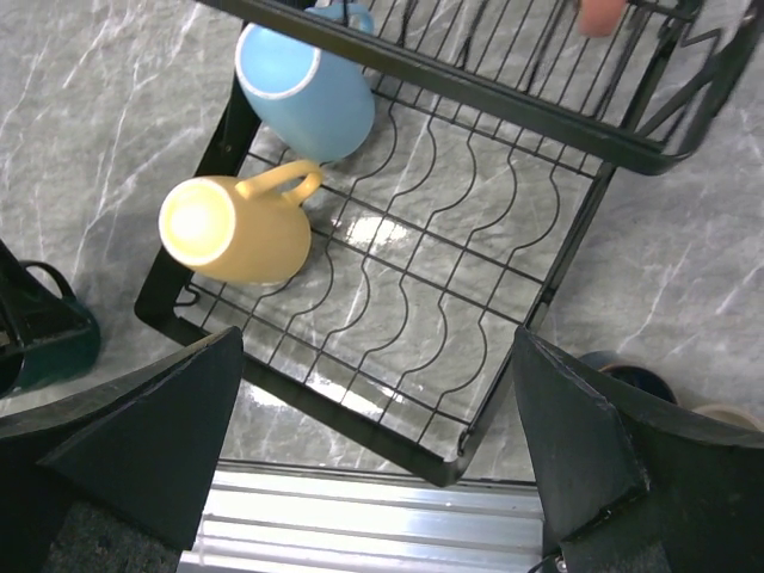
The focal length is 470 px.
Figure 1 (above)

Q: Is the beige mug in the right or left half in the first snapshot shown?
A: left
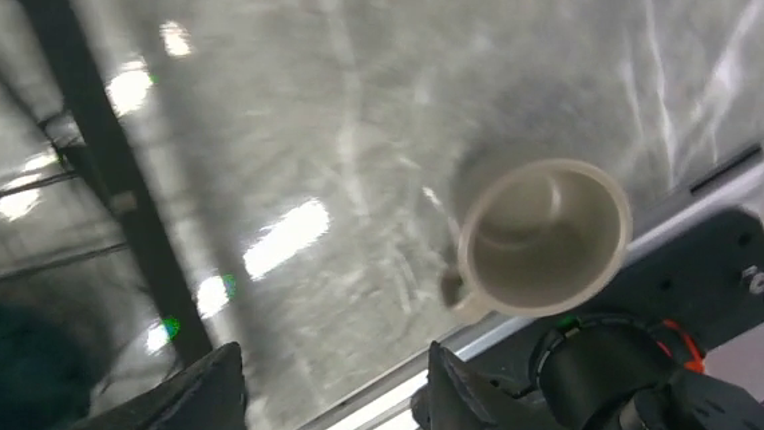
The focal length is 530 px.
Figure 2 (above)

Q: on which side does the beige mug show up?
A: right
